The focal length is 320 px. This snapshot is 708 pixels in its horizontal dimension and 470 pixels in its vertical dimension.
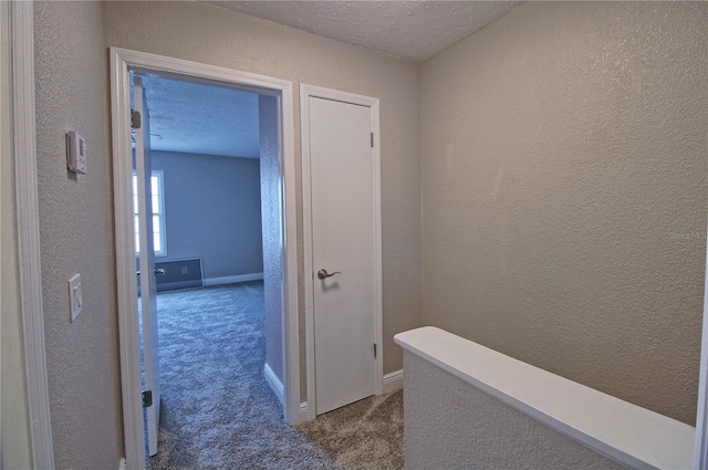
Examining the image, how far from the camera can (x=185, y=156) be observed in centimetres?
584

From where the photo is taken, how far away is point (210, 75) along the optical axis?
1.66 metres

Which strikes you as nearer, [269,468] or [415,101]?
[269,468]

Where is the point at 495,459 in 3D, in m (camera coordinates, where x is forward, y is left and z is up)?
(0.83, -0.37, -0.59)

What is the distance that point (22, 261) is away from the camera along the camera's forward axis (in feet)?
1.89

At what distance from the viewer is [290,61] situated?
1875 mm

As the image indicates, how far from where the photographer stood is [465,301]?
6.83 ft

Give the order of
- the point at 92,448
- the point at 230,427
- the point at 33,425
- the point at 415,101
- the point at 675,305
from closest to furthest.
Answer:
the point at 33,425 → the point at 92,448 → the point at 675,305 → the point at 230,427 → the point at 415,101

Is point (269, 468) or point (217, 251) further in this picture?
point (217, 251)

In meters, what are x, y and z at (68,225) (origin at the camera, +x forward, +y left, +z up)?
(0.87, 0.79, 0.03)

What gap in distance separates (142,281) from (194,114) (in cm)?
260

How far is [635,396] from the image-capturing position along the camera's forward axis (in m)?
1.34

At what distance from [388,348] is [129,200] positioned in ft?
6.14

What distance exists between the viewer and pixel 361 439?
1840 mm

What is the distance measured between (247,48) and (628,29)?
70.8 inches

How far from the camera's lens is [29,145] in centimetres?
60

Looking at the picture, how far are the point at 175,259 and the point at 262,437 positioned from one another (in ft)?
15.8

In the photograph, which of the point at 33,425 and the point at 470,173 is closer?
the point at 33,425

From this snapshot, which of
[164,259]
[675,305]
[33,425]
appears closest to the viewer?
[33,425]

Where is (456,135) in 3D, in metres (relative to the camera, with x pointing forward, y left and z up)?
(2.08, -0.68, 0.66)

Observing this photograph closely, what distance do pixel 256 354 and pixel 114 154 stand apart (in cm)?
215

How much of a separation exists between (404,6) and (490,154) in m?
0.94

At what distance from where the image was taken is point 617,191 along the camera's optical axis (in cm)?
135
